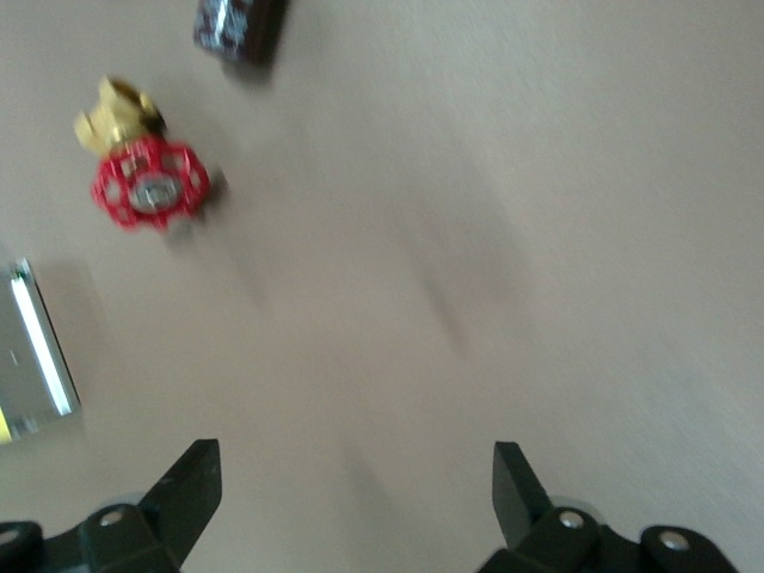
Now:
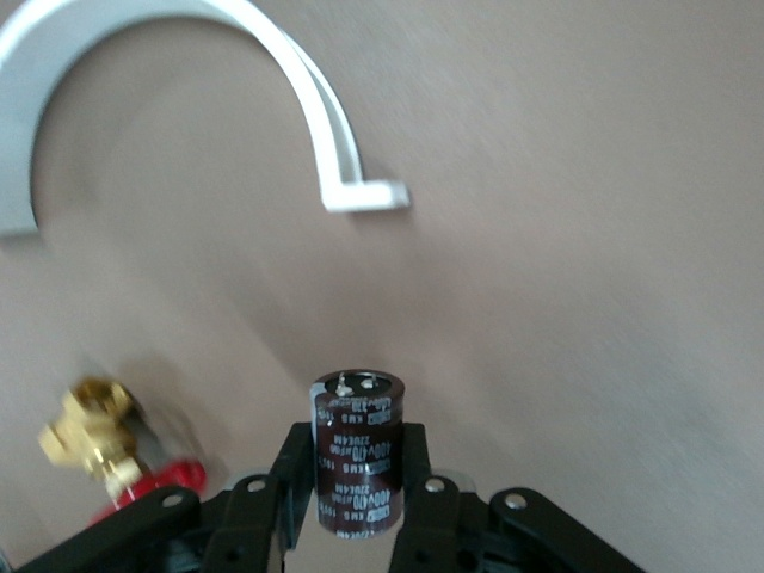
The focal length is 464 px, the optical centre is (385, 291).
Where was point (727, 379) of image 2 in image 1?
[717, 102]
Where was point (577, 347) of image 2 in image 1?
[569, 65]
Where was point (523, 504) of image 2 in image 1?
on the gripper
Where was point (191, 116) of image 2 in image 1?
out of view
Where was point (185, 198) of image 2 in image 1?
out of view
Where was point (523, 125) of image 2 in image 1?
out of view
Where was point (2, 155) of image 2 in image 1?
out of view
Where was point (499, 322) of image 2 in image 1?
[498, 38]
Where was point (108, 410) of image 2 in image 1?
[134, 104]
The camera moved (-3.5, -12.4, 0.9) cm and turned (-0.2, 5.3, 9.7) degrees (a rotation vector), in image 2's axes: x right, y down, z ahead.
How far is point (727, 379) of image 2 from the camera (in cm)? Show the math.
Same point in image 1: (717, 102)
Lens distortion: small
Without the rotation = (717, 102) rotated by (0.2, -5.3, -9.7) degrees = (623, 64)
Disparity in y = 64 - 379 = -315 px
Pixels from centre = 64 - 291 = -227 px
Depth = (focal length · move down - pixels from centre · move ahead) / disparity = (464 · (-12.4) - (-227) · 0.9) / (-315) = (-5753.6 - (-204.3)) / (-315) = -5549.3 / (-315) = 17.6 cm
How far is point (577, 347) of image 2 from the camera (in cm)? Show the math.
Same point in image 1: (569, 65)
Lens distortion: small
Without the rotation = (569, 65) rotated by (0.2, -5.3, -9.7) degrees = (482, 46)
Disparity in y = 46 - 347 = -301 px
Pixels from centre = 46 - 291 = -245 px
Depth = (focal length · move down - pixels from centre · move ahead) / disparity = (464 · (-12.4) - (-245) · 0.9) / (-301) = (-5753.6 - (-220.5)) / (-301) = -5533.1 / (-301) = 18.4 cm
